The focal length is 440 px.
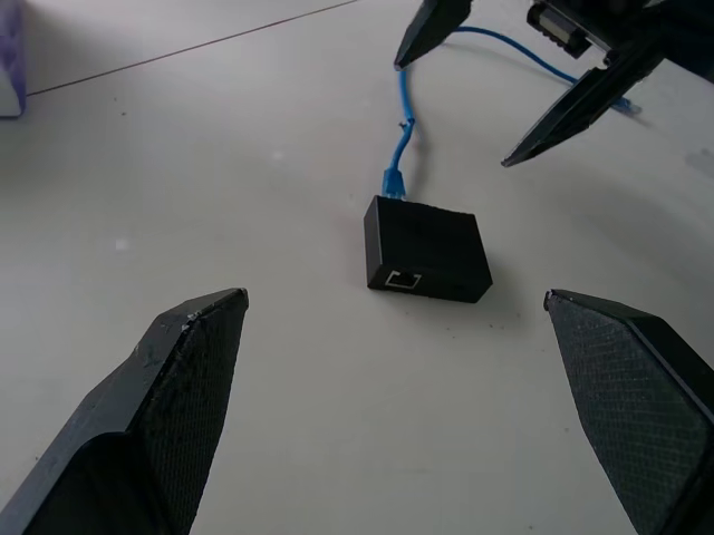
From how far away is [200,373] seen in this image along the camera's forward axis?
0.074 metres

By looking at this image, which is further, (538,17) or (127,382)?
(538,17)

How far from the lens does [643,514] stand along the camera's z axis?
69 mm

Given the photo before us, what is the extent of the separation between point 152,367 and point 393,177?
0.198 m

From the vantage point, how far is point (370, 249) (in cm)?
21.5

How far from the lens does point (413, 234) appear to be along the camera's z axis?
21.2 centimetres

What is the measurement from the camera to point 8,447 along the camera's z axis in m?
0.130

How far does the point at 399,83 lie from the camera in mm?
332

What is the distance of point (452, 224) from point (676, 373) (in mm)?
167

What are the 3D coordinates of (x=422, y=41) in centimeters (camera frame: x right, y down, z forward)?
(3.3, -11.5, 22.0)

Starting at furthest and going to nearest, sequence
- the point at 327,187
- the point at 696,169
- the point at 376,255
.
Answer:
the point at 696,169 → the point at 327,187 → the point at 376,255

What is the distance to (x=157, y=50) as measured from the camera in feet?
0.907

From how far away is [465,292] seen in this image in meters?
0.215

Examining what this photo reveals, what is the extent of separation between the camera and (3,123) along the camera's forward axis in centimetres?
20.9

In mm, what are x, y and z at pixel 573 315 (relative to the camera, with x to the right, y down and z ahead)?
(45, 10, 91)

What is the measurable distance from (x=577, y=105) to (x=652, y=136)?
304 mm

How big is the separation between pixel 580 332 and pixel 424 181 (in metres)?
0.194

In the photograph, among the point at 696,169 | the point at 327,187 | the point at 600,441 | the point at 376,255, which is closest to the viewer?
the point at 600,441

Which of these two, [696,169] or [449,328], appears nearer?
[449,328]

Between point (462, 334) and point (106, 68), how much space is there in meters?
0.250

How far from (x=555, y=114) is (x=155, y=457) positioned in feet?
0.668

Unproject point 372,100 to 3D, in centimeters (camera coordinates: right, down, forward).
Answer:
(1.1, -12.0, 31.1)

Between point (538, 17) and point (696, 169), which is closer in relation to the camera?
point (538, 17)
